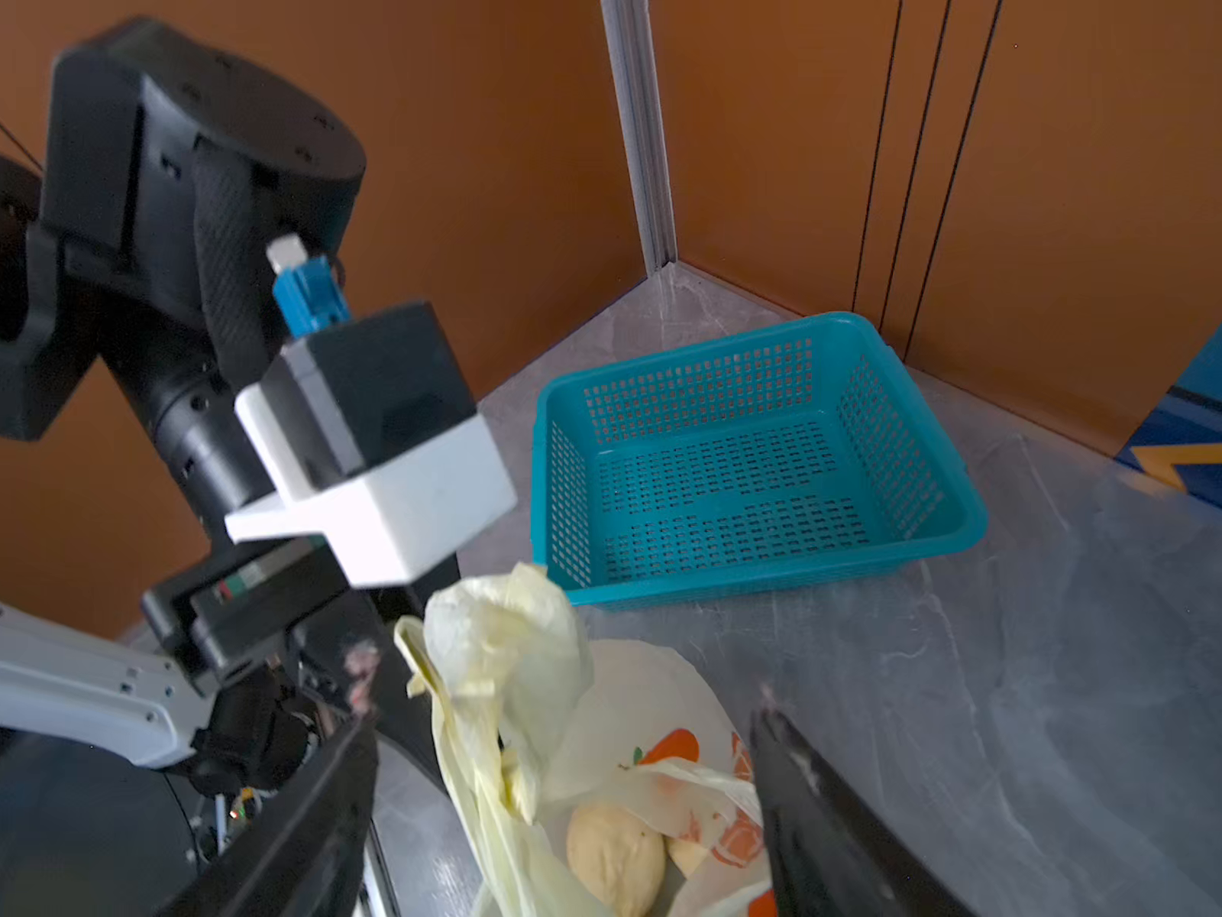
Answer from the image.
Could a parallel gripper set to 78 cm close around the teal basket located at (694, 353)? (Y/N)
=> Y.
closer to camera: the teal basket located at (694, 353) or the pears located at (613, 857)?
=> The pears.
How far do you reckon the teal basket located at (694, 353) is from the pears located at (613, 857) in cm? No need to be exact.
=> 43 cm.
